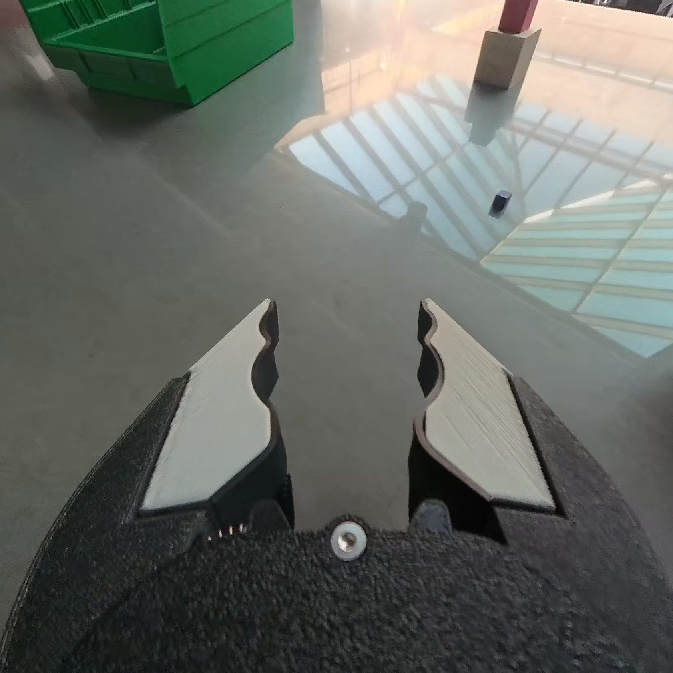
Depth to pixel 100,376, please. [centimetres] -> 20.6 cm
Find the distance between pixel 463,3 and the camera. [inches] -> 24.2 in
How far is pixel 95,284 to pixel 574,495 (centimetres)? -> 30.2 cm
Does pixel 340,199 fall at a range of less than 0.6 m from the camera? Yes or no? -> Yes
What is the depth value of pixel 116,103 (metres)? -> 0.425 m
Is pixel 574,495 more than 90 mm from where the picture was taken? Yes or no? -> No
